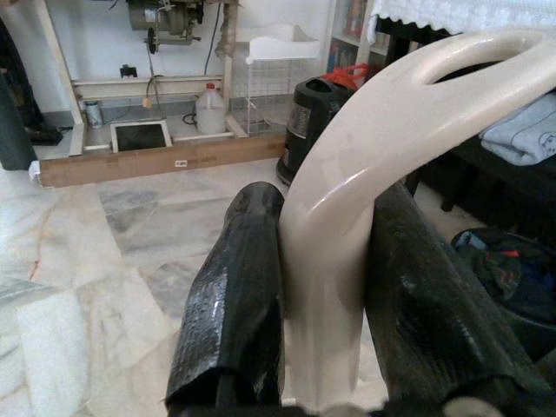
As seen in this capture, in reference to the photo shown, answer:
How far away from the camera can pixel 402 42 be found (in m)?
1.217

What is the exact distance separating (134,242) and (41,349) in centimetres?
38.7

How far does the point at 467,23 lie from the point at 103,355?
1281mm

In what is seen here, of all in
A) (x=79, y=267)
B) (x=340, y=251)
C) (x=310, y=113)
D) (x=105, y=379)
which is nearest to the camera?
(x=340, y=251)

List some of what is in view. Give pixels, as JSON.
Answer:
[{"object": "cream dustpan handle", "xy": [382, 130]}]

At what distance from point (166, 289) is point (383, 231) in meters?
0.994

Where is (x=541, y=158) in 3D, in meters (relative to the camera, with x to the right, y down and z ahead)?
(0.580, -0.093, 0.752)

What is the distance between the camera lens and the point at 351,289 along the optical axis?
0.074 meters

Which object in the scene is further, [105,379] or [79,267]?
[79,267]

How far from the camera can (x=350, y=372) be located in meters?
0.098

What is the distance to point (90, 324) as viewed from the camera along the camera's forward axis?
2.846ft

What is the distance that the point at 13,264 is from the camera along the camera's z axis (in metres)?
1.005

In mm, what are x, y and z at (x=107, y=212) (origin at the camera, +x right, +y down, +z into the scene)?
(-608, 40, 1233)

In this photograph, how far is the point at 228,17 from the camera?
153.5cm

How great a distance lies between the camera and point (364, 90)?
0.232 feet

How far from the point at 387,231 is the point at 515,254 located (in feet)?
2.993

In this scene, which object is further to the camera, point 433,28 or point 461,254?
point 433,28

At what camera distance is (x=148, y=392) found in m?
0.748
